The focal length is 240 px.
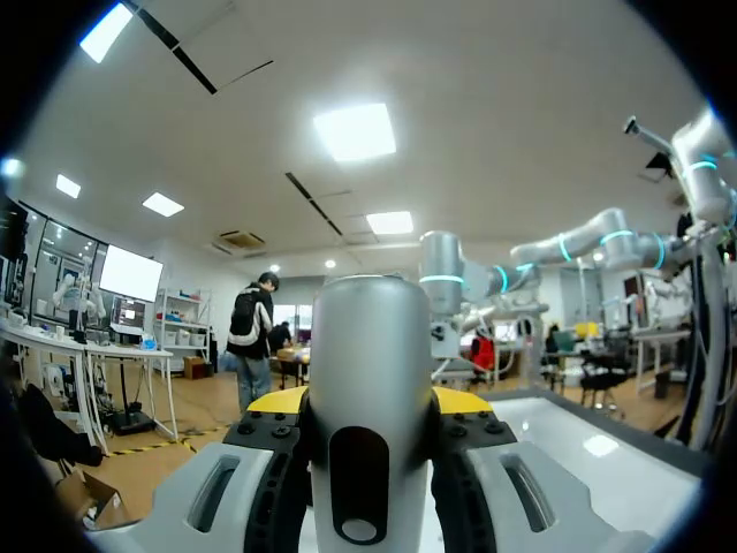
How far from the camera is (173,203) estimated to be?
8.068 ft

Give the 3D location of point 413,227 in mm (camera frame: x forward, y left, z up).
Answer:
(3643, -610, 874)

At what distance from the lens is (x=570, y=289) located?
4.302 m

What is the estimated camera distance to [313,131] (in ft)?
5.921

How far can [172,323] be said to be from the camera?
10.219 ft

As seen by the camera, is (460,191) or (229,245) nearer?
(460,191)

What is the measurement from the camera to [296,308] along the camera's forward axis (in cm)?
571.8

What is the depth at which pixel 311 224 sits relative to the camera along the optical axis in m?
3.540

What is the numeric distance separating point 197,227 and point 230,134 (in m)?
2.380

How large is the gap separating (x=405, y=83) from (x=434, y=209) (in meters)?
1.933

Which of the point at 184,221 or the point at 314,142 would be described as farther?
the point at 184,221

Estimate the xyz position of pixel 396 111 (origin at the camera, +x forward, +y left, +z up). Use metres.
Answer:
(1.607, -0.182, 1.402)

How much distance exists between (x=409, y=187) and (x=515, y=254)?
7.074 ft

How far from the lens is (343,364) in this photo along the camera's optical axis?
7.9cm

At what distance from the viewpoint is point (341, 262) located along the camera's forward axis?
5.009 meters

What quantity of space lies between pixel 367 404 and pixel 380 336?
0.077 ft

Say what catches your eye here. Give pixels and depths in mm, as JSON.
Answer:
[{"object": "probe", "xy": [371, 345], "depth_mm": 80}]

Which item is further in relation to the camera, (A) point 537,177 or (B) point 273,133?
(A) point 537,177
